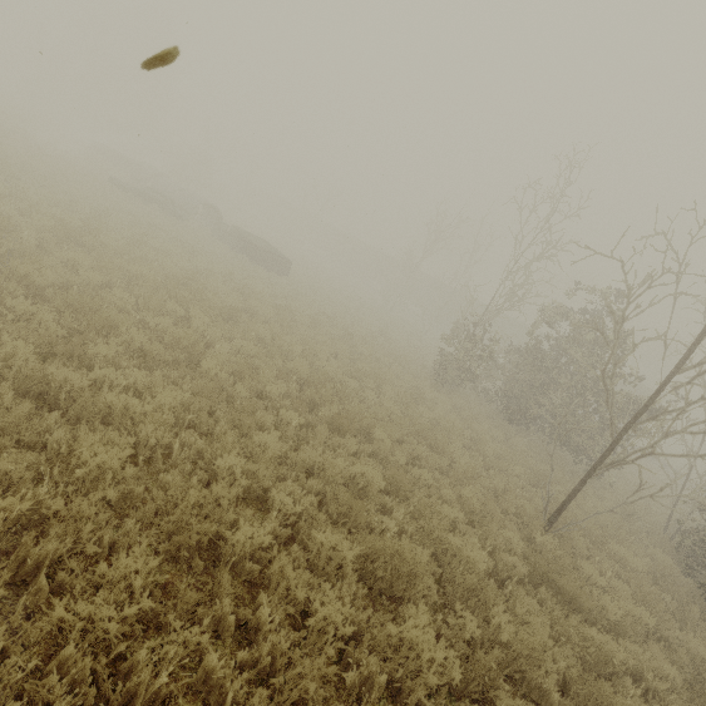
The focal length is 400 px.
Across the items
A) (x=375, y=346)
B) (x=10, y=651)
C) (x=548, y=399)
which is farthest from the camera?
(x=375, y=346)

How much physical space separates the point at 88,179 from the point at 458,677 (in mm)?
25960

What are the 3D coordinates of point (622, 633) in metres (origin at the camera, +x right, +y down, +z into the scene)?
(4.84, 5.04, 7.51)

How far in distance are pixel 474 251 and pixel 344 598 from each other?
31.9 metres

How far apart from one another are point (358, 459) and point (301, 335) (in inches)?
293

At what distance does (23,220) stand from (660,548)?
20815 mm

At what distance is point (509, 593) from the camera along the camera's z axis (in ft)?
22.5

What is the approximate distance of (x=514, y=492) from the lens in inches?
411

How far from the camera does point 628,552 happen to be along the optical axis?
10.3m

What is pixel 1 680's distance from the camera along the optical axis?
276cm

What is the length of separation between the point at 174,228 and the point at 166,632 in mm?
20478

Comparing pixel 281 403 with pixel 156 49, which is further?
pixel 156 49

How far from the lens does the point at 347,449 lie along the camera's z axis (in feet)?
26.5

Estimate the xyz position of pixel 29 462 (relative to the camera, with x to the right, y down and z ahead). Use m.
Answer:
(-3.46, 1.16, 4.26)

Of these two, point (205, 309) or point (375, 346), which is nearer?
point (205, 309)

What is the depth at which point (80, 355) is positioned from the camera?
22.6 feet

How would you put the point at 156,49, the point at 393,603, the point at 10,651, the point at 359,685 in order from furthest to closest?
the point at 156,49 > the point at 393,603 > the point at 359,685 > the point at 10,651

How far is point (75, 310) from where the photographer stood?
7818mm

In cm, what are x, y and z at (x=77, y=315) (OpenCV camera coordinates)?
(-507, -70, 724)

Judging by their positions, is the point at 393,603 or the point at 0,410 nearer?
the point at 0,410

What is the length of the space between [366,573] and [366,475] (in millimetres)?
1802

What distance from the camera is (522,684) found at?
213 inches
